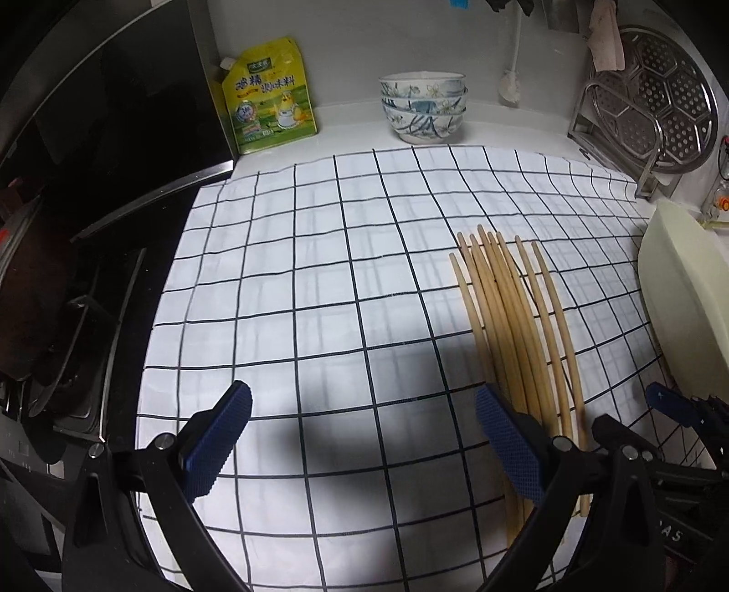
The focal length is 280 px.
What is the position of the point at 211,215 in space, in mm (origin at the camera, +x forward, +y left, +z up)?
(267, 170, 101)

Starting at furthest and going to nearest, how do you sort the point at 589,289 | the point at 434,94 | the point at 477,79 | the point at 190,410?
the point at 477,79 > the point at 434,94 > the point at 589,289 > the point at 190,410

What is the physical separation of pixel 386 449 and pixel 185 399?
0.145 meters

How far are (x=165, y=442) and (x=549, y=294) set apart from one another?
10.38 inches

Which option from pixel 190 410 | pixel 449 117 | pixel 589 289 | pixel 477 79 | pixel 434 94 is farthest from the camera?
pixel 477 79

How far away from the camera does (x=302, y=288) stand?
215mm

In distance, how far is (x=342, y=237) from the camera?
24.3 centimetres

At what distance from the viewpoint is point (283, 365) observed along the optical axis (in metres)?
0.182

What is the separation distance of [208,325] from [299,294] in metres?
0.079

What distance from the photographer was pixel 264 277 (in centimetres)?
22.3

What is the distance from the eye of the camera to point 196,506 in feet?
0.410

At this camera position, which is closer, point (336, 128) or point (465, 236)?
point (465, 236)

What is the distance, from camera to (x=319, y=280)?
0.219 metres

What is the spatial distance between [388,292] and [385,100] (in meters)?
0.274

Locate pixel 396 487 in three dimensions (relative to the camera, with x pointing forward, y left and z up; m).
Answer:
(0.138, -0.019, -0.106)

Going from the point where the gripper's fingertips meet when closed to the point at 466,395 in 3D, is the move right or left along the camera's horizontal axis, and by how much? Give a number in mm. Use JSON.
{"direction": "right", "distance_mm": 67}

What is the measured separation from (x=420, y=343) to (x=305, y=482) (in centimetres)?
11.8

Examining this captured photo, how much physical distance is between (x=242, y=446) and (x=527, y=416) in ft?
0.532

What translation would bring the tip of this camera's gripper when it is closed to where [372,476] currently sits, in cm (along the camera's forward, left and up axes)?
(1.2, -0.5, -6.6)

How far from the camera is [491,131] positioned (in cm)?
38.0

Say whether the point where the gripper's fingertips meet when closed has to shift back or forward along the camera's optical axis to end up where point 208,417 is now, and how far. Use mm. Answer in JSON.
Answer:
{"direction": "back", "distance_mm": 54}

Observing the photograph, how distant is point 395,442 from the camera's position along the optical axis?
153 mm

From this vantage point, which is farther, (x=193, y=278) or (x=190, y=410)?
(x=193, y=278)

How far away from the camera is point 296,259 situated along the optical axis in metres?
0.232

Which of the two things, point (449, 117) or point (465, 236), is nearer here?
point (465, 236)

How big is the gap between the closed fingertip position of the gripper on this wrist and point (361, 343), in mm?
59

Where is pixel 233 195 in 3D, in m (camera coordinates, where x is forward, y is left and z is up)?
(0.282, 0.151, 0.129)
